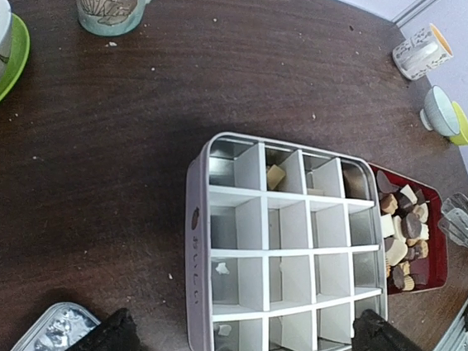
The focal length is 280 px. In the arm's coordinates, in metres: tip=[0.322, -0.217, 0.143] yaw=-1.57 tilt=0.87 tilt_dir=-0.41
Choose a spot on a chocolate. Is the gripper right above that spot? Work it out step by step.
Chocolate: pixel (411, 225)
Going straight down, the gripper lands at: (174, 300)
Error right in the image ≈ 0.294 m
Error up in the image ≈ 0.078 m
Image right, in the arm's axes = (cos(yaw), sin(yaw)) = (cos(-1.57), sin(-1.57)) = (0.001, -1.000)
Image up, in the arm's axes = (-sin(yaw), cos(yaw)) = (1.000, 0.001)
Move = error right × image right + error up × image up = 0.294 × (0.001, -1.000) + 0.078 × (1.000, 0.001) = (0.078, -0.294) m
Goal = tip + move = (0.322, -0.217) + (0.078, -0.294) = (0.400, -0.511) m
Distance to move = √(0.078² + (-0.294)²) = 0.304 m
Lined up (within 0.02 m)? 0.304 ≥ 0.02, so no
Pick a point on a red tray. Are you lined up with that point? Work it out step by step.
Red tray: pixel (435, 267)
Going straight down, the gripper lands at: (174, 300)
Error right in the image ≈ 0.417 m
Error up in the image ≈ 0.017 m
Image right, in the arm's axes = (cos(yaw), sin(yaw)) = (cos(-1.57), sin(-1.57)) = (0.001, -1.000)
Image up, in the arm's axes = (-sin(yaw), cos(yaw)) = (1.000, 0.001)
Move = error right × image right + error up × image up = 0.417 × (0.001, -1.000) + 0.017 × (1.000, 0.001) = (0.017, -0.417) m
Goal = tip + move = (0.322, -0.217) + (0.017, -0.417) = (0.339, -0.634) m
Distance to move = √(0.017² + (-0.417)²) = 0.417 m
Lined up (within 0.02 m)? 0.417 ≥ 0.02, so no
